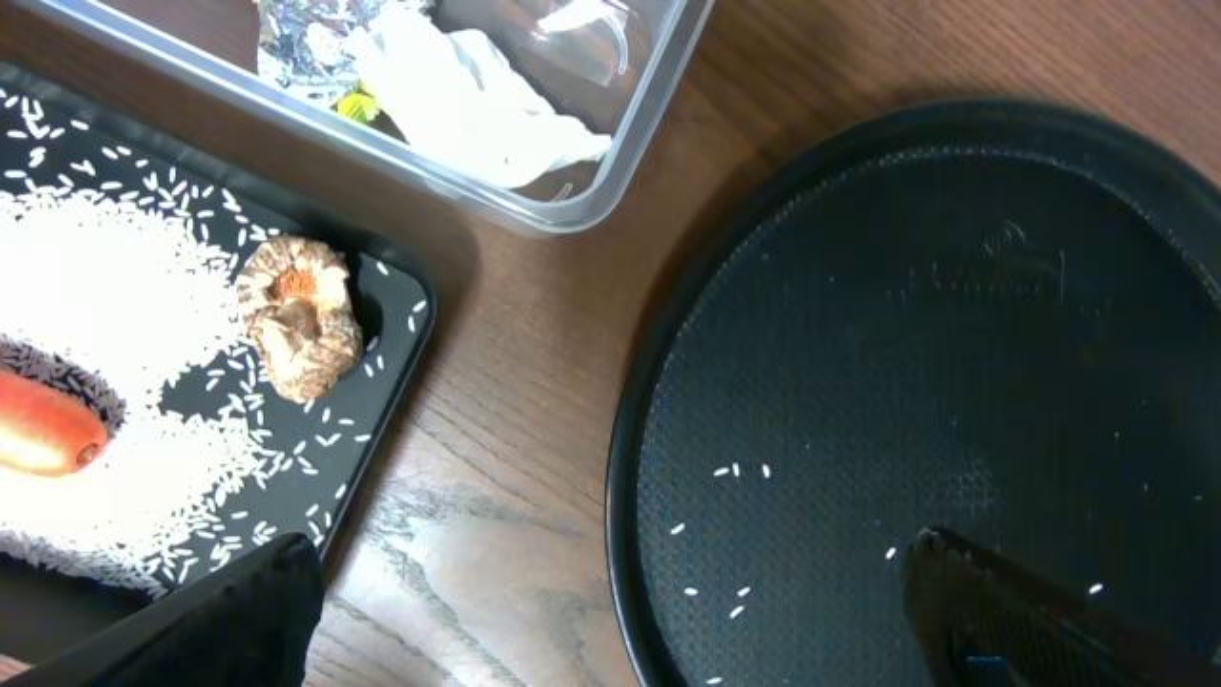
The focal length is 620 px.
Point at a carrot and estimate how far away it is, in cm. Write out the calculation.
Position in the image: (52, 432)
Edges: (31, 472), (58, 391)
Span in the image = √((58 − 31)² + (472 − 391)²) = 85 px
Real span ≈ 3.1 cm
Depth = focal length × real span / span in the image = 620 × 3.1 / 85 = 22.6 cm
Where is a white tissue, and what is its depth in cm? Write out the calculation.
Position in the image: (477, 123)
Edges: (426, 156), (506, 59)
Span in the image = √((506 − 426)² + (156 − 59)²) = 126 px
Real span ≈ 5.2 cm
Depth = focal length × real span / span in the image = 620 × 5.2 / 126 = 25.6 cm
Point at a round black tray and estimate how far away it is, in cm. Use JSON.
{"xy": [930, 352], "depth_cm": 29.1}
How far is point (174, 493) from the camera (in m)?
0.251
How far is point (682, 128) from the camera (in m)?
0.281
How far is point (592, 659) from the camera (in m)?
0.276
